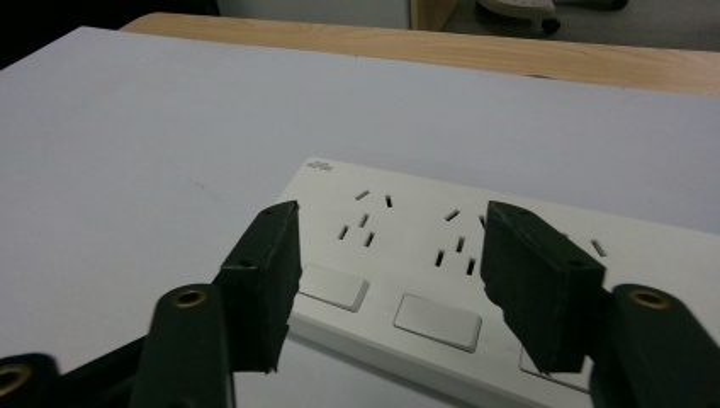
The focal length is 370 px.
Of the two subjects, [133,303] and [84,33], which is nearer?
[133,303]

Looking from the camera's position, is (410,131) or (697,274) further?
(410,131)

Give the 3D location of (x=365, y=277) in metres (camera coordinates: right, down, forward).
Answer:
(0.003, 0.030, 0.149)

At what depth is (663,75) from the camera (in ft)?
0.907

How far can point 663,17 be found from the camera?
1448 millimetres

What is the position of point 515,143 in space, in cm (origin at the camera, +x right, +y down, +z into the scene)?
(9.4, -3.6, 22.3)

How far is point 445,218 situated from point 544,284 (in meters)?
0.090

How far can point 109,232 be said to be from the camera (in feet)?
0.728

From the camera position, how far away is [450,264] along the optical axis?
14.7cm

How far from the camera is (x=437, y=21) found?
1.535 m

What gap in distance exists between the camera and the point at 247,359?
0.236ft

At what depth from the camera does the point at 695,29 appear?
1.361 metres

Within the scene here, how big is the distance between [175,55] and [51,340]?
0.978ft

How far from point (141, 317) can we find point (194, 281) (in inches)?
1.12

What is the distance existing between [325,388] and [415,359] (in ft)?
0.142

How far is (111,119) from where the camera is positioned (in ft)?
1.021

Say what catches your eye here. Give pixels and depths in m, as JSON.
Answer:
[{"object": "power strip", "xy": [408, 255], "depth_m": 0.152}]

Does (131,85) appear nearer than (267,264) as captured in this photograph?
No
